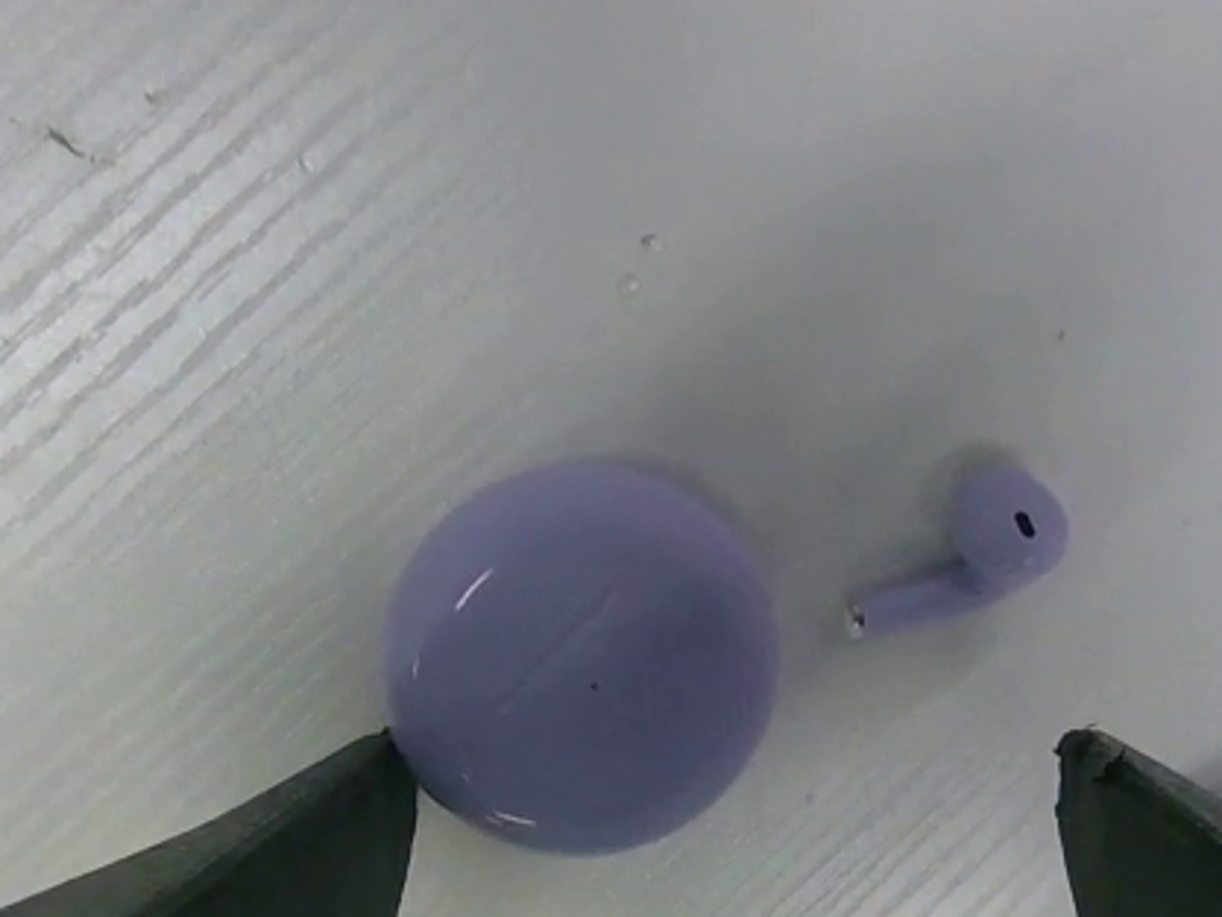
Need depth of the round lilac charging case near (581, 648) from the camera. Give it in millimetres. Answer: About 142 mm.
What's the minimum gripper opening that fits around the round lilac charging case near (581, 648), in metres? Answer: About 0.050 m.
